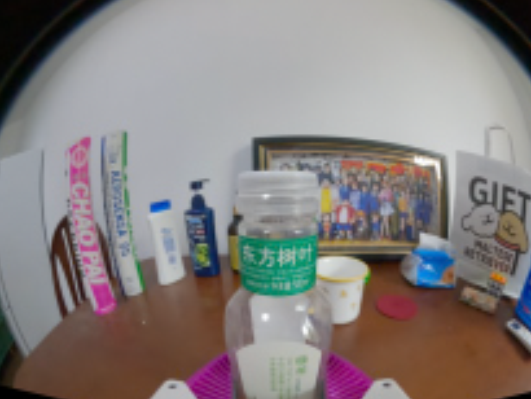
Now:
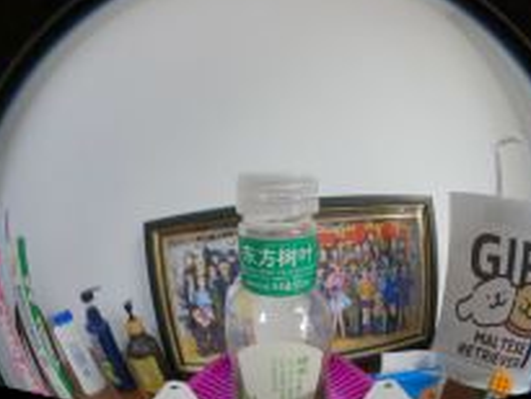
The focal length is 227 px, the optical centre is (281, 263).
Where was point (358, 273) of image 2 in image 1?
[398, 193]
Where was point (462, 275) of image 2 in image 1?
[463, 200]
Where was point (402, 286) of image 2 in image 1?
[426, 209]
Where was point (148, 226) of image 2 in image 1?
[257, 141]
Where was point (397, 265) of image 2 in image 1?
[422, 194]
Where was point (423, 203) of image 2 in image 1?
[439, 157]
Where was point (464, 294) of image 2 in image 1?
[466, 212]
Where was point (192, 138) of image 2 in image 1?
[286, 89]
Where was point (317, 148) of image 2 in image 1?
[373, 112]
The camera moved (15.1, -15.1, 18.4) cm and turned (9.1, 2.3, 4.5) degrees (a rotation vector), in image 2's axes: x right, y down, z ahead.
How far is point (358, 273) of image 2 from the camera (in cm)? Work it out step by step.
Match in image 1: (398, 193)
Lens distortion: too large to triangulate
Estimated depth ≈ 41.9 cm
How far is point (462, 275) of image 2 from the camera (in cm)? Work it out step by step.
Match in image 1: (463, 200)
Lens distortion: too large to triangulate
Estimated depth ≈ 28.5 cm
